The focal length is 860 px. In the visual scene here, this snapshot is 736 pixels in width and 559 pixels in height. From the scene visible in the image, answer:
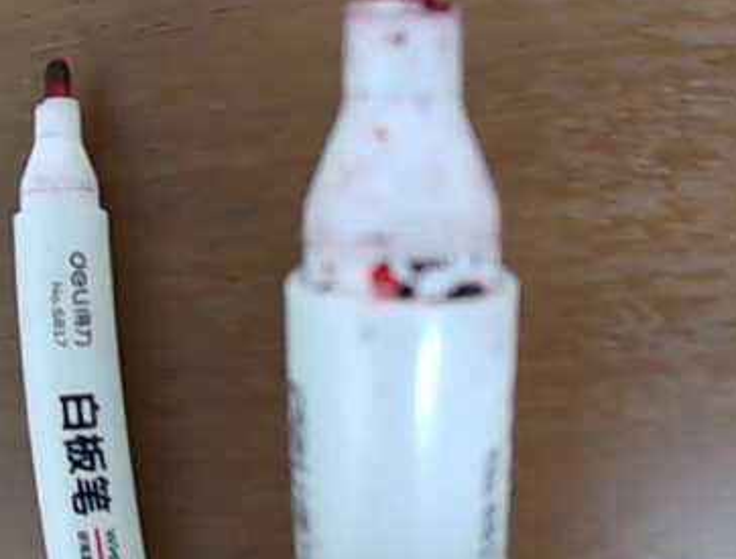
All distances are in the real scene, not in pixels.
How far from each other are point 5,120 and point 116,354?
46 millimetres

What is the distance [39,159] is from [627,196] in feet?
0.296

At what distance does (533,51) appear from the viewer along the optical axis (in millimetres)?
127

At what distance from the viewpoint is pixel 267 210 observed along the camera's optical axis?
0.433 ft

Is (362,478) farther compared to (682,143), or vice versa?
(682,143)

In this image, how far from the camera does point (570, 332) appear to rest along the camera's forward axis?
0.126 m

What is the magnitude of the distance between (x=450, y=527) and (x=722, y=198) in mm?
90

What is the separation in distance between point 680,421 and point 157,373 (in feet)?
0.268

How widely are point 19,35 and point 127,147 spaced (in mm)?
31

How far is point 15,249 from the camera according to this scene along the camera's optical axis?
0.410 ft

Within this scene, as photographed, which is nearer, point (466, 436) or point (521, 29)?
point (466, 436)

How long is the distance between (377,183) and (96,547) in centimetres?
9.3

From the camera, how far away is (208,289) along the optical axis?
0.437ft

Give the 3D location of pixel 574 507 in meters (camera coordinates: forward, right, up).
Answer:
(0.126, 0.031, -0.035)

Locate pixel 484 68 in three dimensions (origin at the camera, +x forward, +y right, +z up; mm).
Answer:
(128, 18, 32)

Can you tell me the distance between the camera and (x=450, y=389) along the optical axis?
5.0 cm

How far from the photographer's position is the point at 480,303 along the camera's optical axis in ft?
0.166

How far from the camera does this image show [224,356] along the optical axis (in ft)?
0.435

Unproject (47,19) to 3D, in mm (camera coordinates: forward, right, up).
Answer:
(137, -57, 44)

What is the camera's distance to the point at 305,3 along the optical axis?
0.132 metres
